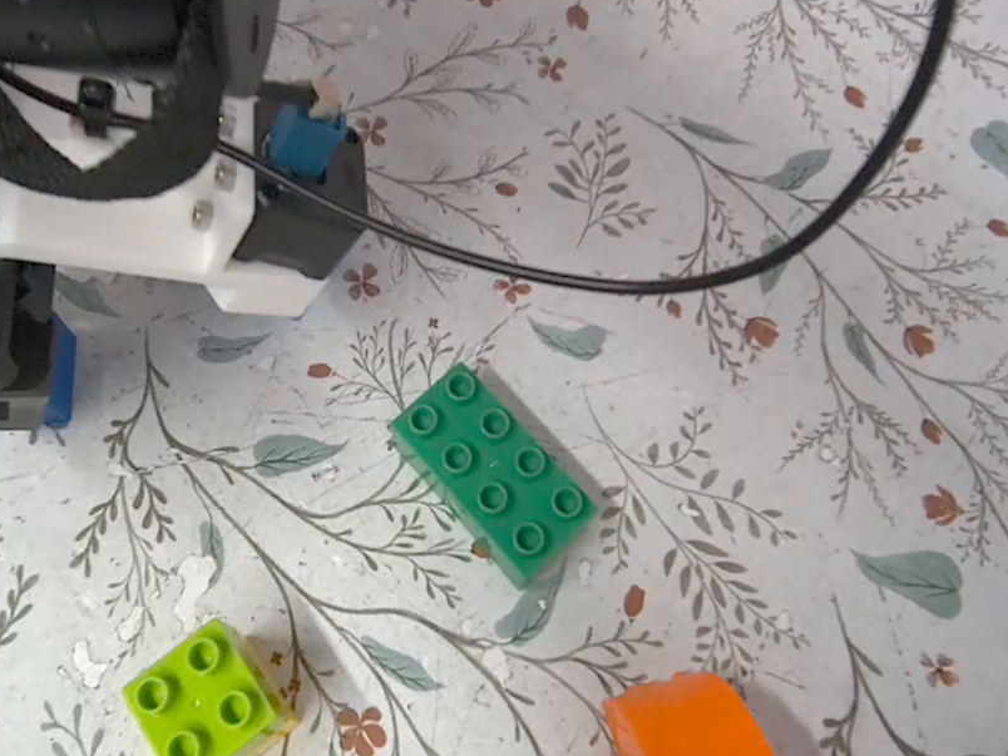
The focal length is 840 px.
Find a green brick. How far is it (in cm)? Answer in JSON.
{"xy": [520, 499], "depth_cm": 26.1}
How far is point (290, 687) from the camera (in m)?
0.267
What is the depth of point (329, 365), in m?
0.300
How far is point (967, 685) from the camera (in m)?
0.258
